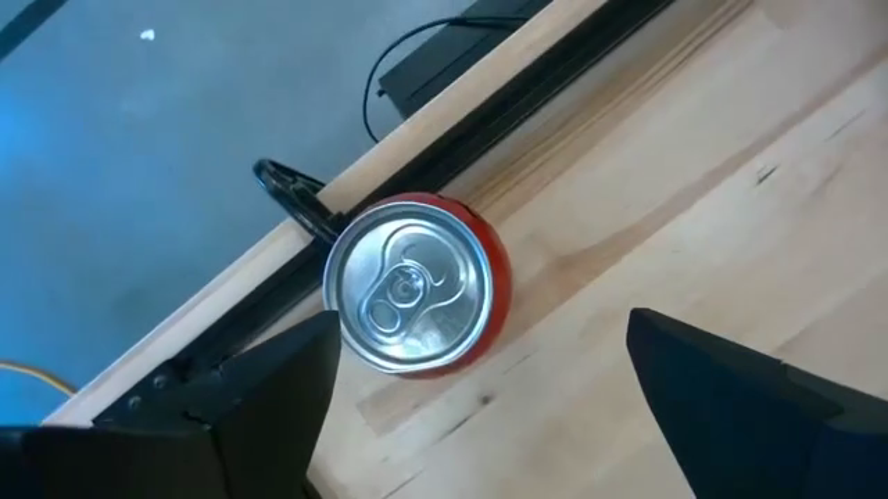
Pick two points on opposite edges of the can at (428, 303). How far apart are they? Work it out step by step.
Real size ≈ 5.7 cm
Endpoints: (376, 205), (462, 365)
Size in the image = √((462 − 376)² + (365 − 205)²) = 182 px
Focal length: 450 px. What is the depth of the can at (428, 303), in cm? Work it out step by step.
Depth = focal length × real size / size in the image = 450 × 5.7 / 182 = 14.1 cm
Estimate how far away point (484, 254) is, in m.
0.138
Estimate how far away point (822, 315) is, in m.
0.237
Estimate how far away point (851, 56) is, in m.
0.239
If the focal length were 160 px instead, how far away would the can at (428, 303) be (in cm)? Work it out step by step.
Depth = focal length × real size / size in the image = 160 × 5.7 / 182 = 5.0 cm
